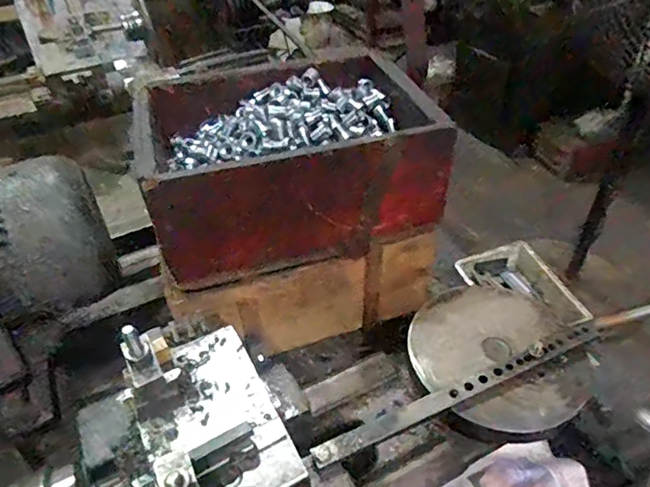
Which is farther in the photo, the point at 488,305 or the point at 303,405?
the point at 488,305

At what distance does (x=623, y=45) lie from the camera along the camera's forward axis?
1.53m

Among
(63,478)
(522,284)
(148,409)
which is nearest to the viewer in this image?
(63,478)

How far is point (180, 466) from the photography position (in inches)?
14.71

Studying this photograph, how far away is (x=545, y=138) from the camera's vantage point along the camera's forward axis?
91.29 inches

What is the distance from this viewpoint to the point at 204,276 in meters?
0.59

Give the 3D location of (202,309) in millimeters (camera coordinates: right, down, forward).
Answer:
(-147, 79, 621)

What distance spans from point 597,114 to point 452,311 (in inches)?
70.54

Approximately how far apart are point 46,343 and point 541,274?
0.70 m

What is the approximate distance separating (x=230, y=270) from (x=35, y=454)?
30.8cm

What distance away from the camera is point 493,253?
817 millimetres

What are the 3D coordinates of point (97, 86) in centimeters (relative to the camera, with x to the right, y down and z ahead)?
(-47.6, -32.9, 108.6)

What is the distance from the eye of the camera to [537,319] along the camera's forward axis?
1.966 feet

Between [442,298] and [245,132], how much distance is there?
31.5 cm

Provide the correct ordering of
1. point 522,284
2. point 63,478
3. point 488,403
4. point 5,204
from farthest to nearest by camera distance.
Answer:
point 522,284
point 5,204
point 488,403
point 63,478

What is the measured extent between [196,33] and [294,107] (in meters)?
0.68

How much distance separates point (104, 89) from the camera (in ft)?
3.60

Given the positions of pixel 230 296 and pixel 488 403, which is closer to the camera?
pixel 488 403

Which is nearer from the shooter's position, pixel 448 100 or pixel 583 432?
pixel 583 432

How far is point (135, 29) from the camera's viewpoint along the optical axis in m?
1.16

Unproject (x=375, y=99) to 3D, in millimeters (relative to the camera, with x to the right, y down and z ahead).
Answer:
(68, -192, 693)

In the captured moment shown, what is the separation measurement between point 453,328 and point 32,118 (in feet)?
3.43

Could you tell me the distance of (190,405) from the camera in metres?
0.46
